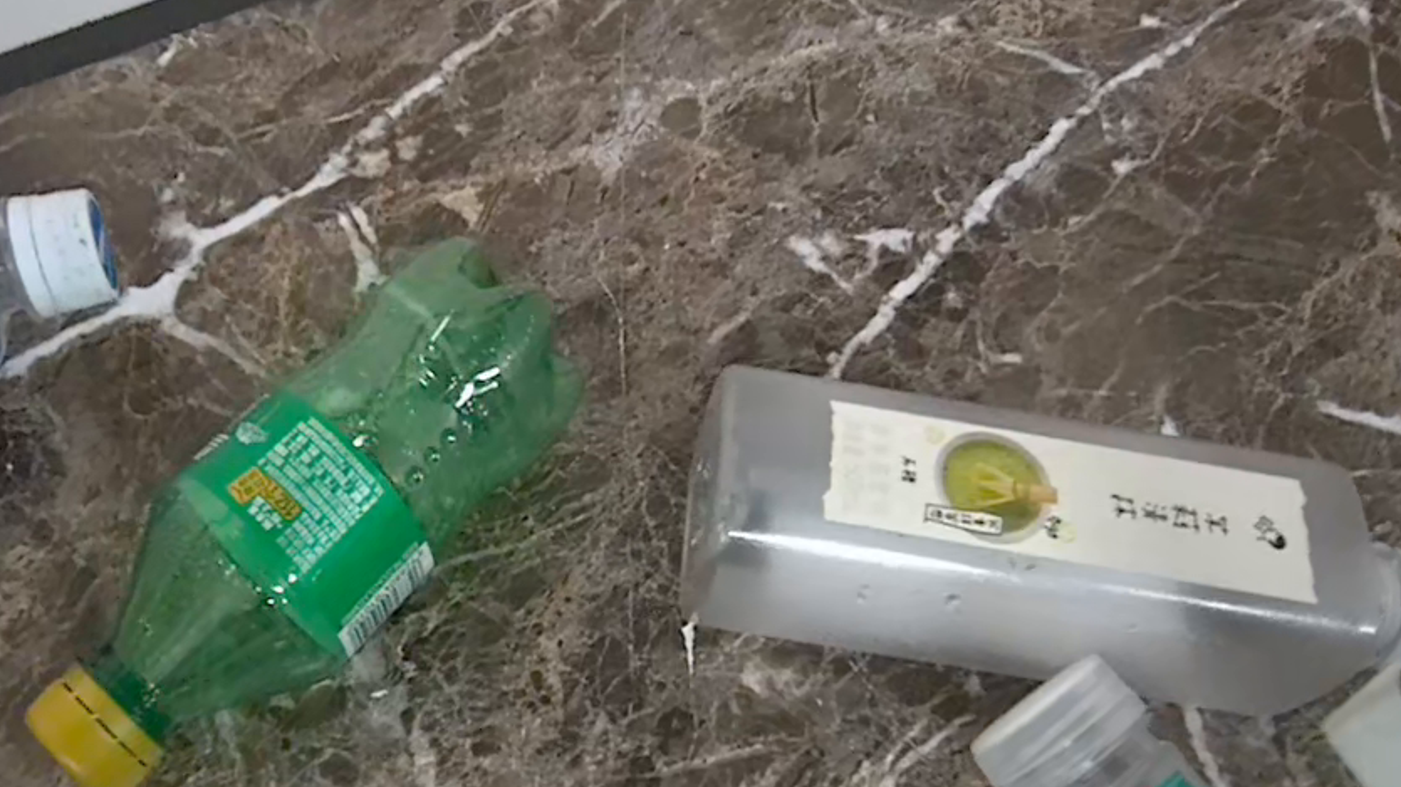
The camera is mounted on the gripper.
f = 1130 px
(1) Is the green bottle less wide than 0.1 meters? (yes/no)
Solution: Yes.
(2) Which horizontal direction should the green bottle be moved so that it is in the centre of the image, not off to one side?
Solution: Right.
